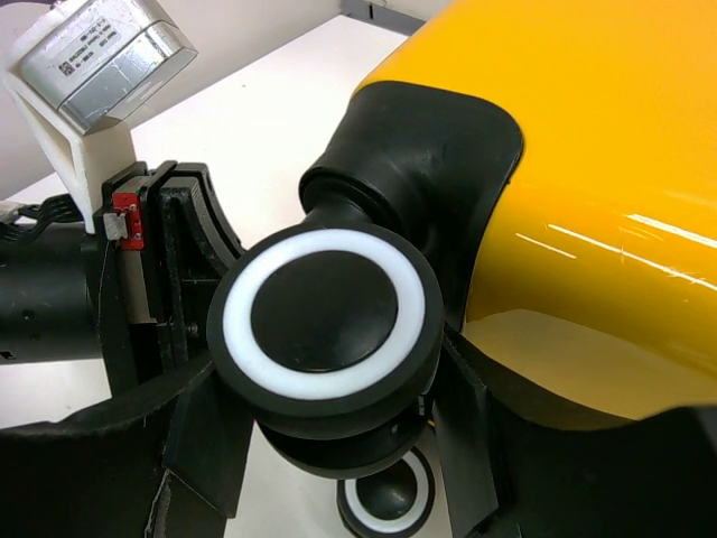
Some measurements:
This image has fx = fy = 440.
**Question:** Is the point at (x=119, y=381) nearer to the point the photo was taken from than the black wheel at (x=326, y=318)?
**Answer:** Nope.

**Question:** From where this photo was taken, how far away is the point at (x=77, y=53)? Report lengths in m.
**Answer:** 0.140 m.

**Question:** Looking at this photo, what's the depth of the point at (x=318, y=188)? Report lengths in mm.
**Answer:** 142 mm.

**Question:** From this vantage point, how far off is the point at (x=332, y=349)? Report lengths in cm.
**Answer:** 9.3 cm.

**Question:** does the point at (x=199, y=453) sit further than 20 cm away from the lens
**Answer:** Nope.

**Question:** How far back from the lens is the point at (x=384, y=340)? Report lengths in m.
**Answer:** 0.094 m.

